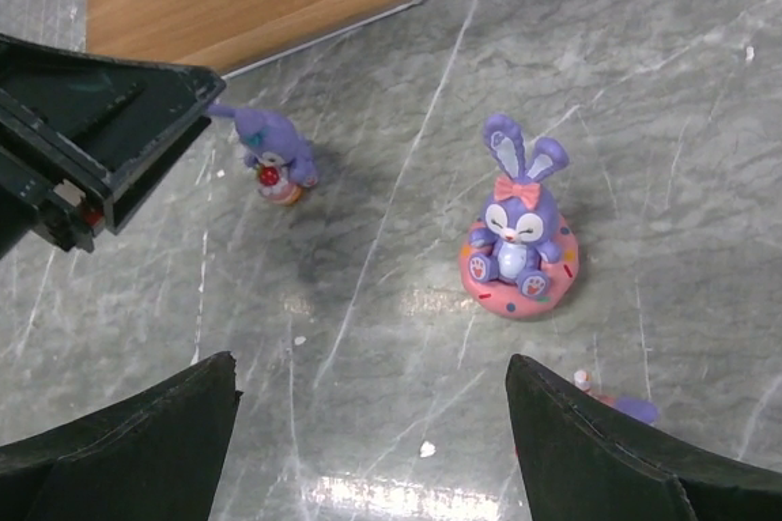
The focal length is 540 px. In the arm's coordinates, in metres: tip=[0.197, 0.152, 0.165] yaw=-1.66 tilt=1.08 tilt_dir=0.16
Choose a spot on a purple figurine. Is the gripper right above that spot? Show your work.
Purple figurine: pixel (278, 148)
Where the gripper would land: (503, 376)
Gap right in the image ~ -0.120 m
Gap up in the image ~ 0.134 m
Image right, in the arm's axes = (cos(yaw), sin(yaw)) = (cos(-1.66), sin(-1.66)) = (-0.089, -0.996)
Image up, in the arm's axes = (-sin(yaw), cos(yaw)) = (0.996, -0.089)
Move = gap right * image right + gap up * image up = -0.120 * (-0.089, -0.996) + 0.134 * (0.996, -0.089) = (0.144, 0.108) m
New position = tip + move = (0.197, 0.152) + (0.144, 0.108) = (0.341, 0.260) m
Length of the move = sqrt(0.144**2 + 0.108**2) = 0.180 m
Lined up (within 0.02 m)? 0.180 >= 0.02, so no
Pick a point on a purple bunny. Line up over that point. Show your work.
Purple bunny: pixel (520, 216)
Where the gripper would land: (503, 376)
Gap right in the image ~ 0.021 m
Gap up in the image ~ 0.073 m
Image right, in the arm's axes = (cos(yaw), sin(yaw)) = (cos(-1.66), sin(-1.66)) = (-0.089, -0.996)
Image up, in the arm's axes = (-sin(yaw), cos(yaw)) = (0.996, -0.089)
Move = gap right * image right + gap up * image up = 0.021 * (-0.089, -0.996) + 0.073 * (0.996, -0.089) = (0.071, -0.027) m
New position = tip + move = (0.197, 0.152) + (0.071, -0.027) = (0.268, 0.125) m
Length of the move = sqrt(0.071**2 + (-0.027)**2) = 0.076 m
Already lined up (within 0.02 m)? 0.076 >= 0.02, so no
